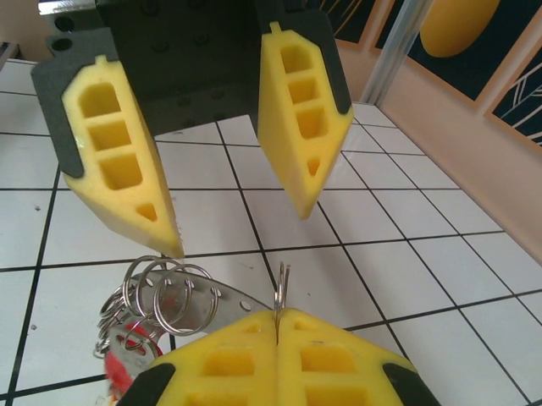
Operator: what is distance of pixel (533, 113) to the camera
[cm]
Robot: Estimated at 51.0 centimeters.
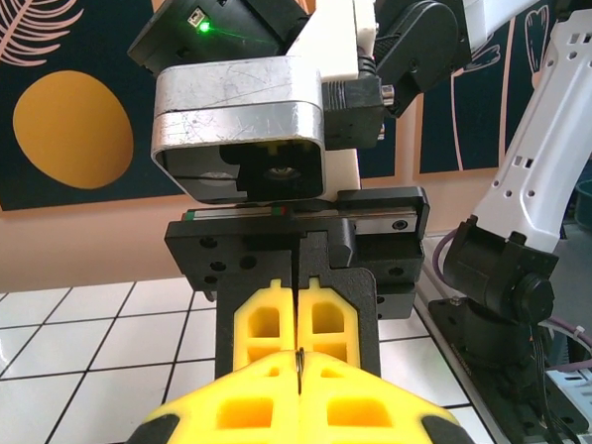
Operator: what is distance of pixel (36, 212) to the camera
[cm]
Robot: Estimated at 64.8 centimeters.
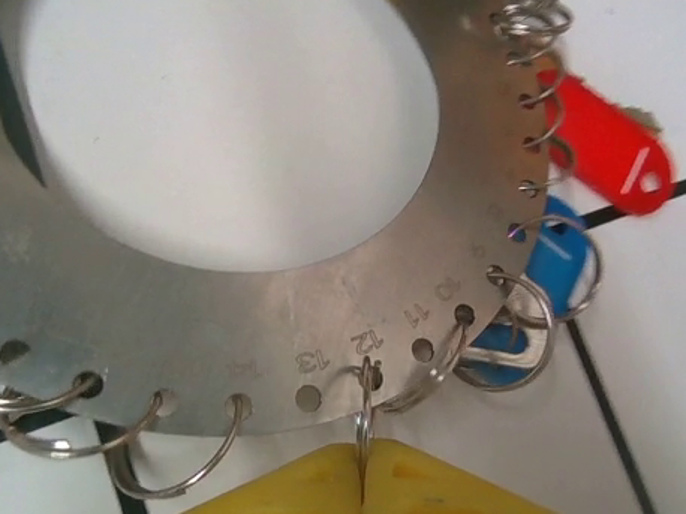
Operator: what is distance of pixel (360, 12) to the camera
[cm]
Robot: Estimated at 13.9 centimeters.
